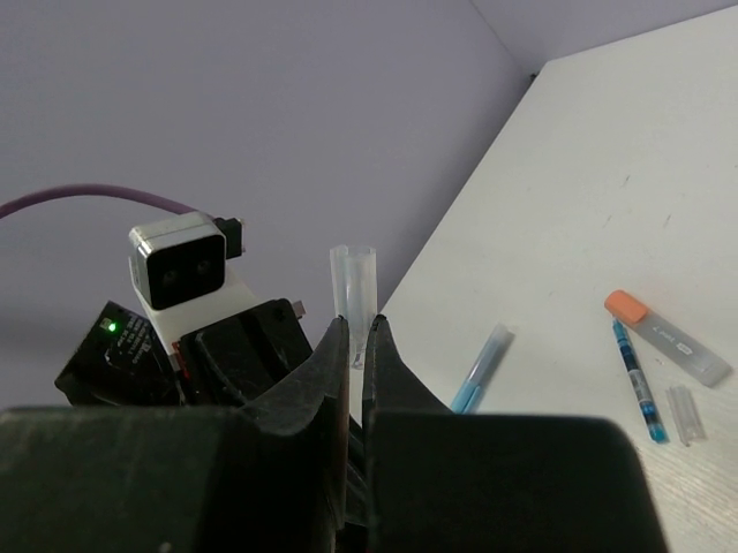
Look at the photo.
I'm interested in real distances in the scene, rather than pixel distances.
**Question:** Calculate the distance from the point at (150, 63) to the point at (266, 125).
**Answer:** Roughly 16.5 cm.

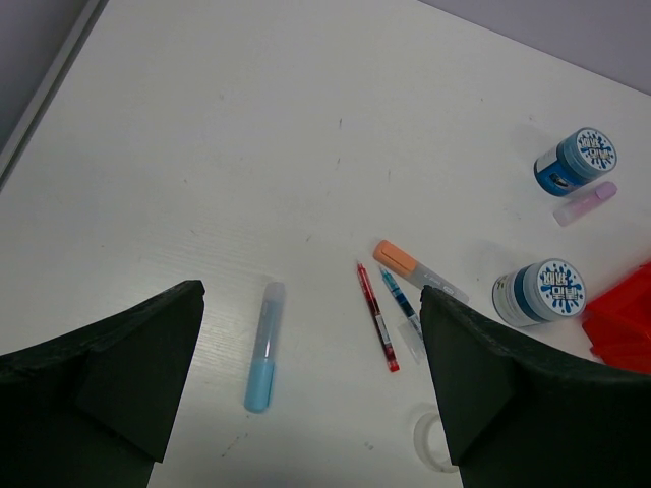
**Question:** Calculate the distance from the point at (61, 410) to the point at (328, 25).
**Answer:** Roughly 56.7 cm.

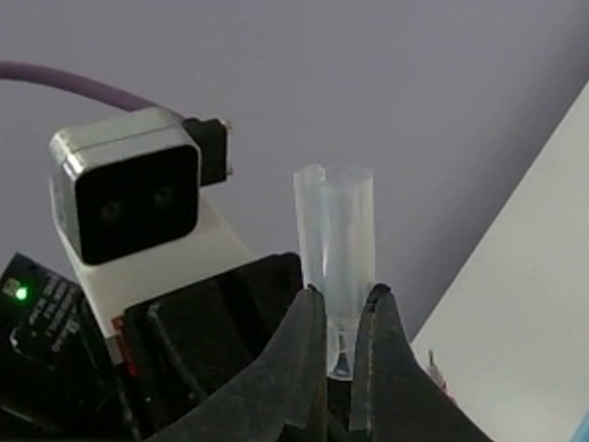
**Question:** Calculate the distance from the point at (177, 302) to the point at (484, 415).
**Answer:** Roughly 41.7 cm.

